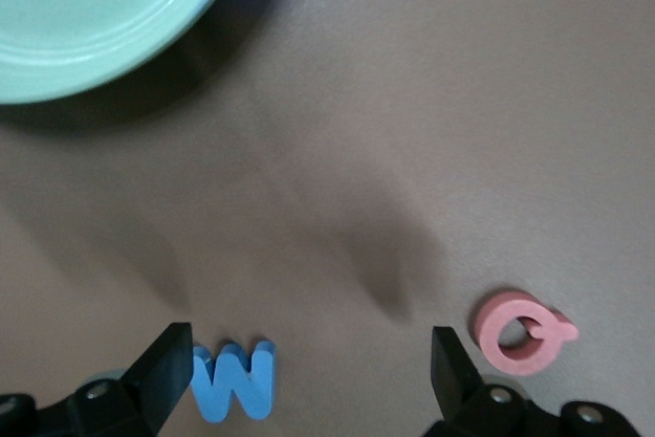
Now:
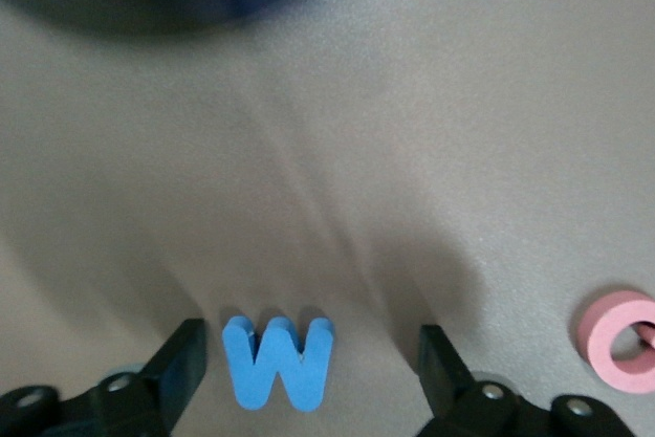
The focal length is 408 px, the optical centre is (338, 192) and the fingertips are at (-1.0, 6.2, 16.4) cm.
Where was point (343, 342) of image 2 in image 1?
[284, 358]
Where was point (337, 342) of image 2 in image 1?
[279, 359]
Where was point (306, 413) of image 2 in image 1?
[260, 420]
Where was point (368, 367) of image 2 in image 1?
[309, 376]
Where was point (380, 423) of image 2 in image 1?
[325, 424]
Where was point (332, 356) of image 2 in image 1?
[275, 371]
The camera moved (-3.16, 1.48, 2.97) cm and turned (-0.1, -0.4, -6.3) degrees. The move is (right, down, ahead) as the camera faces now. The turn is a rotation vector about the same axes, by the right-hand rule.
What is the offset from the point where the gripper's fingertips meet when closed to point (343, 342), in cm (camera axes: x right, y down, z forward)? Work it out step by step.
Match in image 1: (284, 358)
Lens distortion: small
Corrected for the turn = (284, 358) rotated by (0.1, 0.4, 6.3) degrees = (269, 350)
Parallax in x = 269 − 343 = -74 px
Pixels from centre = 269 − 338 = -69 px
Depth = (focal length × move right − pixels from centre × move ahead) ÷ parallax = (408 × (-3.16) − (-69) × 2.97) ÷ (-74) = (-1289.28 − (-204.93)) ÷ (-74) = -1084.35 ÷ (-74) = 14.7 cm
Right of the camera = (x − centre x) × depth ÷ focal length = (343 − 338) × 14.7 ÷ 408 = 0.2 cm
Down from the camera = (y − centre y) × depth ÷ focal length = (342 − 192) × 14.7 ÷ 408 = 5.4 cm
Offset = (right, down, depth) − fingertips = (0.2, 5.4, 14.7) − (-1.0, 6.2, 16.4) = (1.2, -0.8, -1.7) cm
Between the fingers? yes
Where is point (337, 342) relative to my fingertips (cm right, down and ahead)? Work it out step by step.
Match in image 1: (279, 359)
Lens distortion: small
Corrected for the turn = (279, 359) rotated by (0.1, 0.4, 6.3) degrees = (264, 351)
Parallax in x = 264 − 337 = -73 px
Pixels from centre = 264 − 338 = -74 px
Depth = (focal length × move right − pixels from centre × move ahead) ÷ parallax = (408 × (-3.16) − (-74) × 2.97) ÷ (-73) = (-1289.28 − (-219.78)) ÷ (-73) = -1069.5 ÷ (-73) = 14.7 cm
Right of the camera = (x − centre x) × depth ÷ focal length = (337 − 338) × 14.7 ÷ 408 = 0.0 cm
Down from the camera = (y − centre y) × depth ÷ focal length = (342 − 192) × 14.7 ÷ 408 = 5.4 cm
Offset = (right, down, depth) − fingertips = (0.0, 5.4, 14.7) − (-1.0, 6.2, 16.4) = (1.0, -0.8, -1.7) cm
Between the fingers? yes
